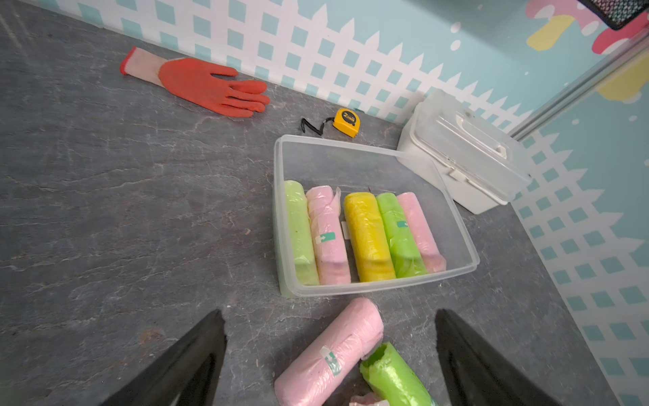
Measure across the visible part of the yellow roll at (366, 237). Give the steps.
Actual size ≈ 5.2 cm
Edge pixels: (351, 241), (384, 233)
Size in pixels = √((384 - 351)² + (241 - 233)²) = 34 px
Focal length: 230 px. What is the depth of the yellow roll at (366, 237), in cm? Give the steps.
Depth = focal length · actual size / size in pixels = 230 · 5.2 / 34 = 35.2 cm
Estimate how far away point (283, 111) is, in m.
0.470
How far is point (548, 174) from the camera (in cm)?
66.2
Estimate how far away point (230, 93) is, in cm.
41.3
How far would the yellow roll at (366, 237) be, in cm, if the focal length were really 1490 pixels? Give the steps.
Depth = focal length · actual size / size in pixels = 1490 · 5.2 / 34 = 227.9 cm
